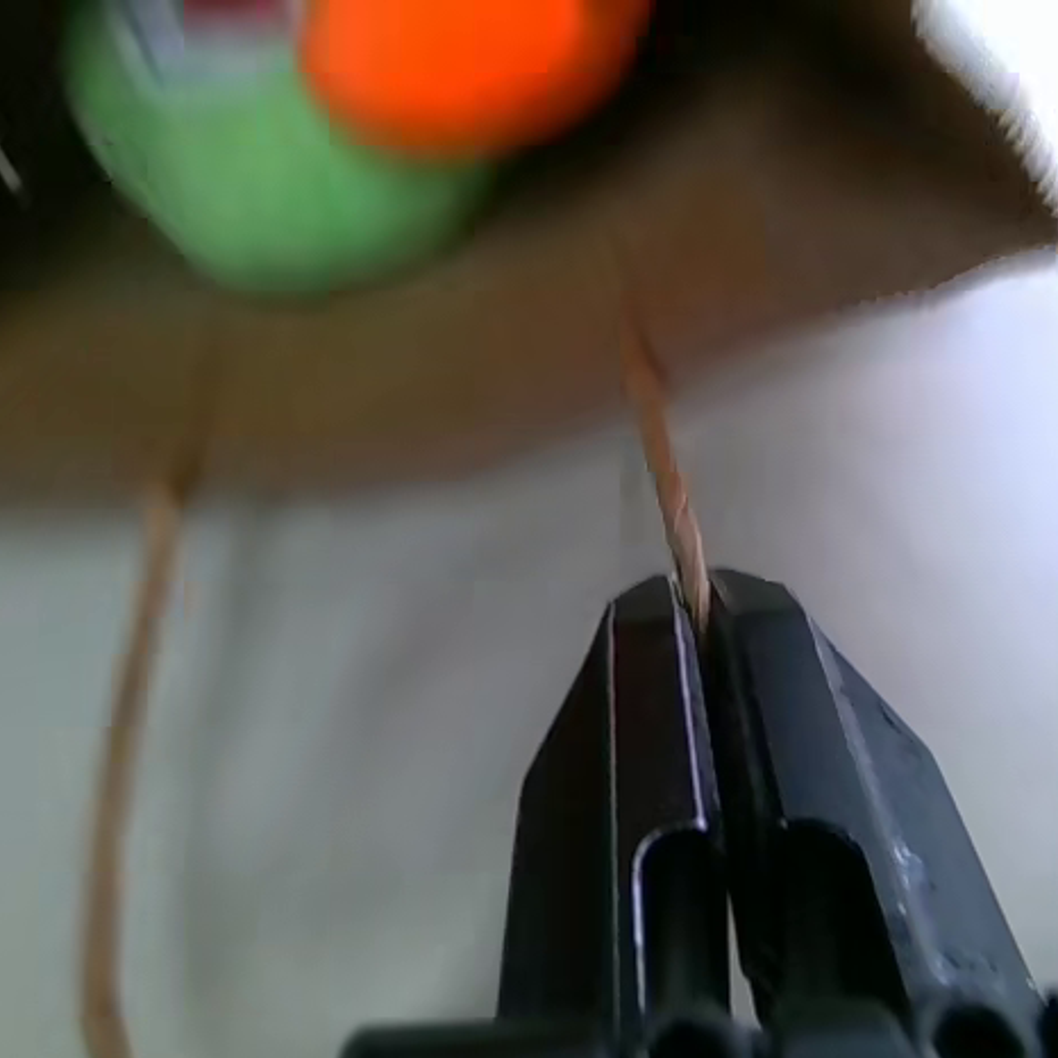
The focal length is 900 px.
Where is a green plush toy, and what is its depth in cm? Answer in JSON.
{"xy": [203, 126], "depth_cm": 14.0}
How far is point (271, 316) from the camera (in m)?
0.14
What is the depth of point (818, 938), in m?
0.06
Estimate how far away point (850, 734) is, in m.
0.07
